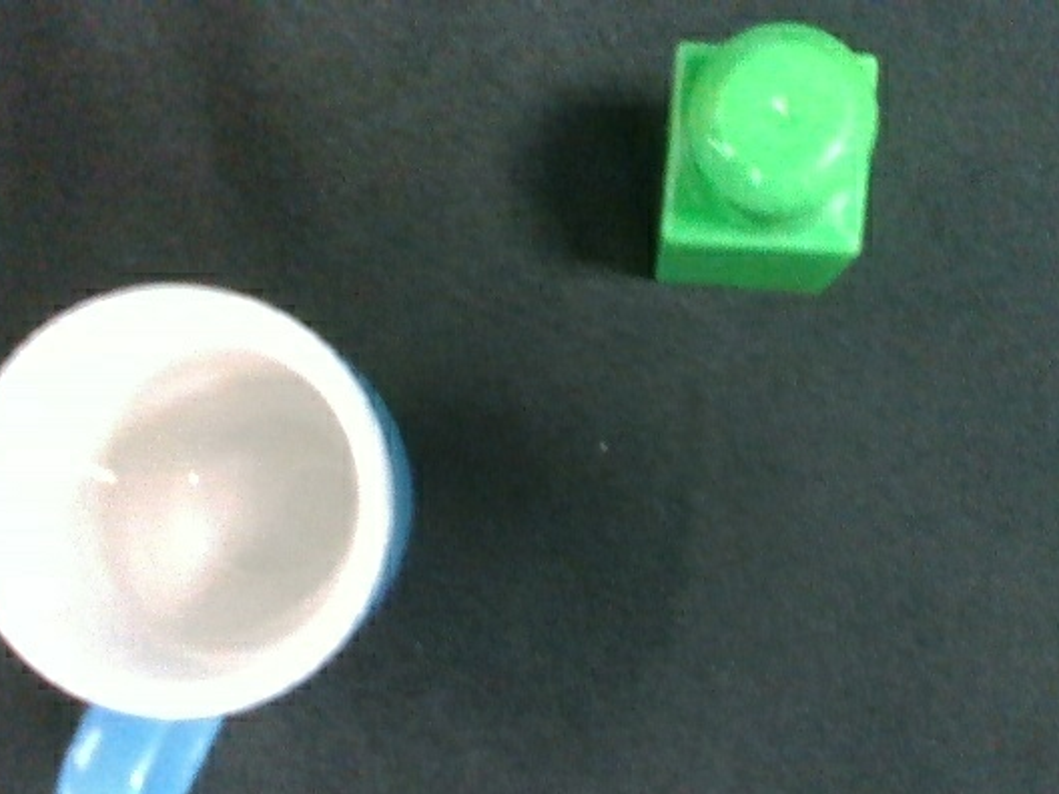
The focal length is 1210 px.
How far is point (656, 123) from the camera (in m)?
0.23
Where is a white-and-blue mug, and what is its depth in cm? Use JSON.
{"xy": [195, 476], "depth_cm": 21.9}
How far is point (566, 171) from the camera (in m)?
0.23
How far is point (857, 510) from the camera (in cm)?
22.7
